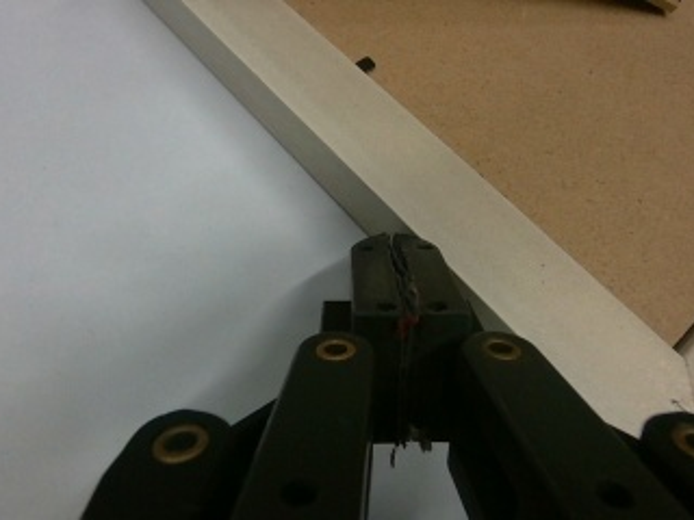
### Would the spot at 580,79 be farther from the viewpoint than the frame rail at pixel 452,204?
yes

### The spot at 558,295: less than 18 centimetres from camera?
yes

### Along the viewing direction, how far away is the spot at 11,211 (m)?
It's about 0.121 metres away.

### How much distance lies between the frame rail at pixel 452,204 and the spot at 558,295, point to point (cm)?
~3.2 centimetres

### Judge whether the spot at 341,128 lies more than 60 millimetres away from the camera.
yes

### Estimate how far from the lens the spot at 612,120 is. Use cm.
14.6 centimetres.

